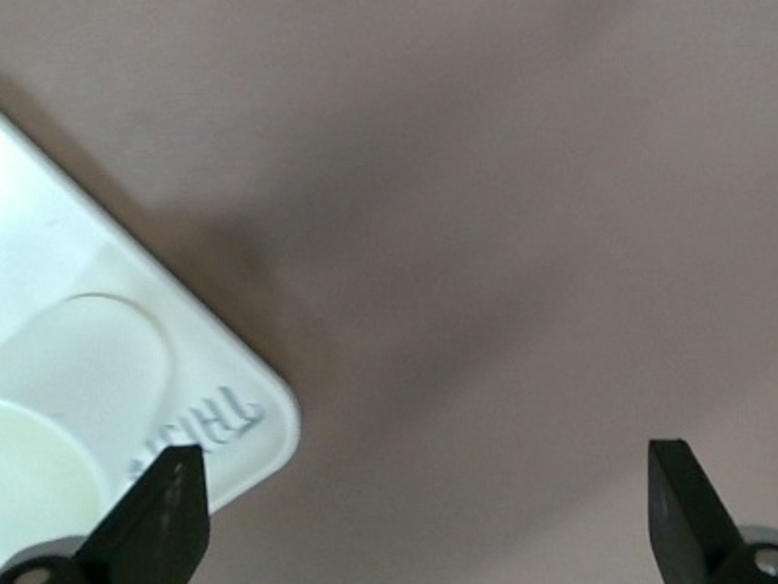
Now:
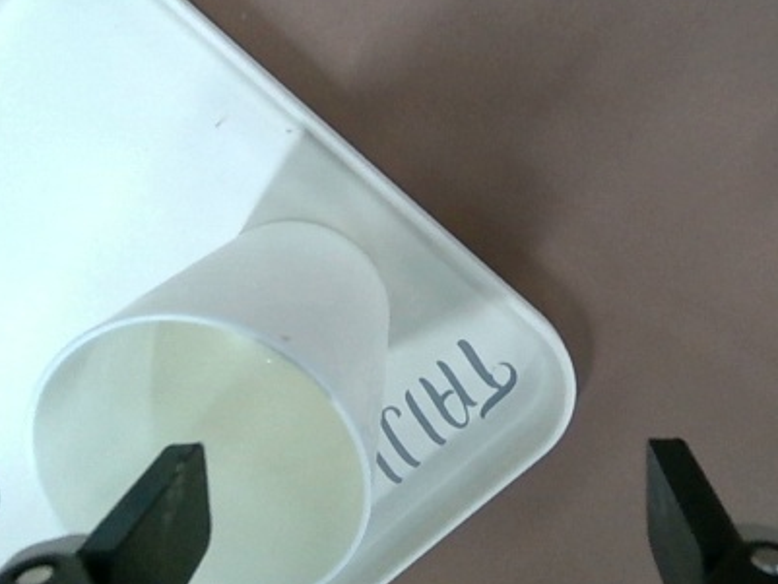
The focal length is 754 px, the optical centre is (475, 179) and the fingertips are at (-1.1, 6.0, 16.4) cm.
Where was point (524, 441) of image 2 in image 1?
[263, 458]
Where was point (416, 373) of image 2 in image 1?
[188, 403]
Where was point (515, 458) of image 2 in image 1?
[250, 472]
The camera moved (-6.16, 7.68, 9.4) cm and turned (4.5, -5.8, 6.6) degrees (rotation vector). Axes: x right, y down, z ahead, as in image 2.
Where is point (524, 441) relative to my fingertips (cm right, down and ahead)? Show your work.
In image 1: (263, 458)
Lens distortion: small
Without the rotation = (263, 458) rotated by (-4.5, 5.8, -6.6) degrees = (374, 539)
Parallax in x = 374 - 524 = -150 px
Pixels from centre = 374 - 475 = -101 px
Depth = (focal length × move right - pixels from centre × move ahead) / parallax = (754 × (-6.16) - (-101) × 9.4) / (-150) = (-4644.64 - (-949.4)) / (-150) = -3695.24 / (-150) = 24.6 cm
Right of the camera = (x - centre x) × depth / focal length = (524 - 475) × 24.6 / 754 = 1.6 cm
Down from the camera = (y - centre y) × depth / focal length = (441 - 179) × 24.6 / 754 = 8.5 cm
Offset = (right, down, depth) - fingertips = (1.6, 8.5, 24.6) - (-1.1, 6.0, 16.4) = (2.7, 2.5, 8.2) cm
Would closing now pinch that exact spot? no
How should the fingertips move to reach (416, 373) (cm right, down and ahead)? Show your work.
In image 1: (188, 403)
Lens distortion: small
Without the rotation = (188, 403) rotated by (-4.5, 5.8, -6.6) degrees = (296, 488)
Parallax in x = 296 - 416 = -120 px
Pixels from centre = 296 - 475 = -179 px
Depth = (focal length × move right - pixels from centre × move ahead) / parallax = (754 × (-6.16) - (-179) × 9.4) / (-120) = (-4644.64 - (-1682.6)) / (-120) = -2962.04 / (-120) = 24.7 cm
Right of the camera = (x - centre x) × depth / focal length = (416 - 475) × 24.7 / 754 = -1.9 cm
Down from the camera = (y - centre y) × depth / focal length = (373 - 179) × 24.7 / 754 = 6.4 cm
Offset = (right, down, depth) - fingertips = (-1.9, 6.4, 24.7) - (-1.1, 6.0, 16.4) = (-0.8, 0.4, 8.3) cm
Would closing now pinch that exact spot? no
